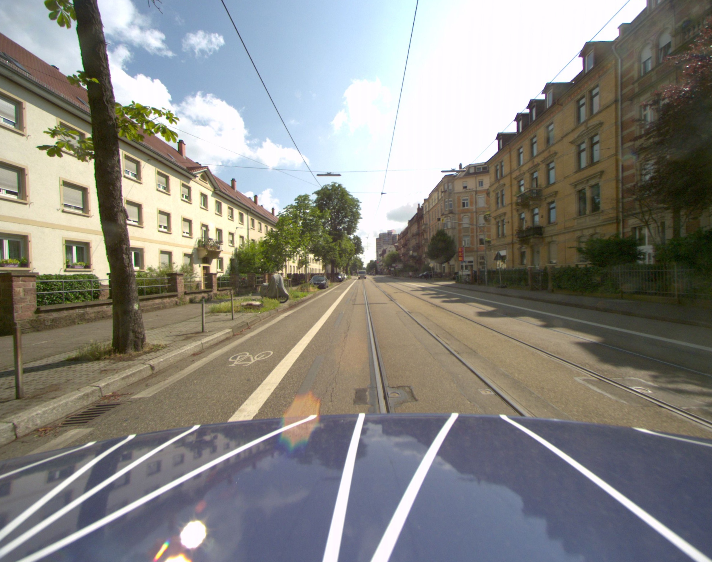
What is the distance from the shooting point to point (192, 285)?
609 inches

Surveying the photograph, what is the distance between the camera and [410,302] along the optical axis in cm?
1454

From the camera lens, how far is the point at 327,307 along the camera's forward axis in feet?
45.1

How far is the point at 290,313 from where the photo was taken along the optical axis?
39.9 feet

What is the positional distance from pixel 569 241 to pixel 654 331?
744 inches

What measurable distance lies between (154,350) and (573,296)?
57.5 ft

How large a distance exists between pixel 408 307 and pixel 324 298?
790cm

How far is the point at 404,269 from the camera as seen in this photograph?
74.3 m

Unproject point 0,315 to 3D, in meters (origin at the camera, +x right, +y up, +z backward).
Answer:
(-8.85, -0.84, -7.07)

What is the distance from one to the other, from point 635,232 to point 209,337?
79.1 ft

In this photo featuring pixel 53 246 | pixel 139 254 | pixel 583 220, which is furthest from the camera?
pixel 583 220

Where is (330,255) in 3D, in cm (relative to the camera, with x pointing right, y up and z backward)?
(-346, 349, -3740)

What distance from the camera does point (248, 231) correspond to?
36.2 m

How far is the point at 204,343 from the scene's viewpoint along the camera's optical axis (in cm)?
681

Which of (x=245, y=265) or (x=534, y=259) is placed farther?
(x=245, y=265)

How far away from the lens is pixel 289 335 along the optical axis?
308 inches

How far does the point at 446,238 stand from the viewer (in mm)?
48075

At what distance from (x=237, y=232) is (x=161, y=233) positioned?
12.7m

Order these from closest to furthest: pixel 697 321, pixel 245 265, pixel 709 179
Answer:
pixel 697 321 < pixel 709 179 < pixel 245 265

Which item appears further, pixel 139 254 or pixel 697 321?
pixel 139 254

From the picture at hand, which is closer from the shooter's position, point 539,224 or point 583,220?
point 583,220

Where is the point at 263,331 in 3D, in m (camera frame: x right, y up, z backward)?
(-2.90, -1.58, -8.75)

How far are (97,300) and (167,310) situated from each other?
2740 millimetres
